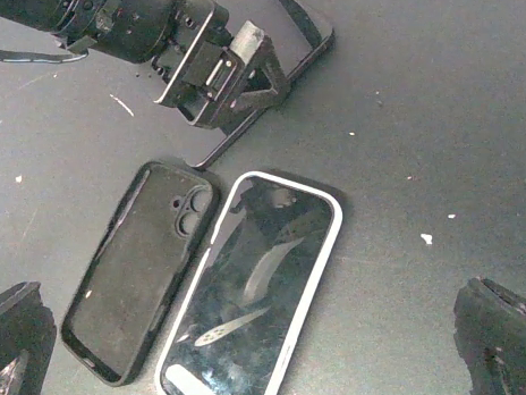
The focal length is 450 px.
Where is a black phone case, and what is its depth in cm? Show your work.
Pixel: (160, 221)
Opposite edges: (90, 369), (184, 170)
Apparent span = sqrt((184 - 90)^2 + (369 - 170)^2) = 220 px
Actual span ≈ 15.5 cm
Depth = focal length * actual span / apparent span = 450 * 15.5 / 220 = 31.7 cm
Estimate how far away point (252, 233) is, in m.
0.289
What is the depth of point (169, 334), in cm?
29.6
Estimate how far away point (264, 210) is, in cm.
29.0
